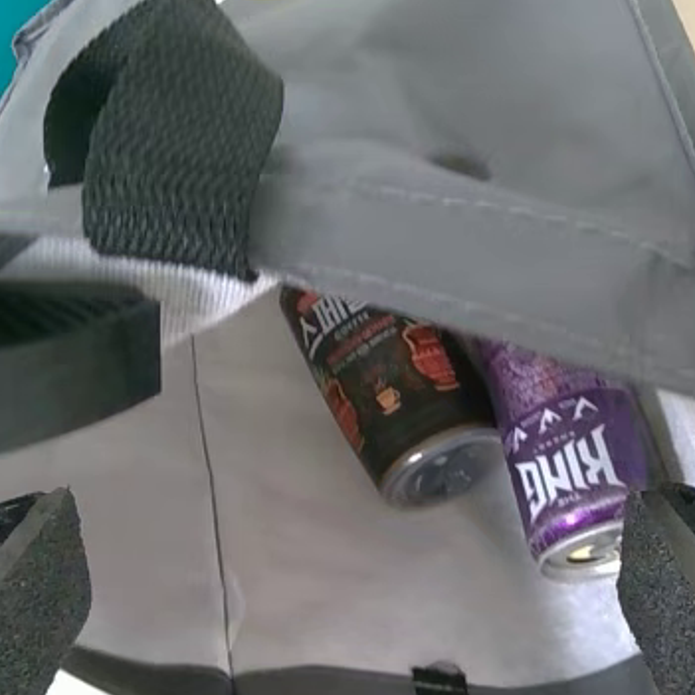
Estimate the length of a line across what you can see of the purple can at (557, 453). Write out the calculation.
Real size ≈ 5.0 cm
Opposite edges: (509, 467), (641, 431)
Apparent size = √((641 - 509)² + (467 - 431)²) = 137 px
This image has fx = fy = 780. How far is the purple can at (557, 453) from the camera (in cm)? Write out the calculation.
Distance from the camera = focal length × real size / apparent size = 780 × 5.0 / 137 = 28.5 cm
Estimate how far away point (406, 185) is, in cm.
14.2
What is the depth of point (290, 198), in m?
0.132
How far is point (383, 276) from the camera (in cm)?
13.2
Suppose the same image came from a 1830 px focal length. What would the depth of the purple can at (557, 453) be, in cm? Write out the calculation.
Distance from the camera = focal length × real size / apparent size = 1830 × 5.0 / 137 = 66.8 cm
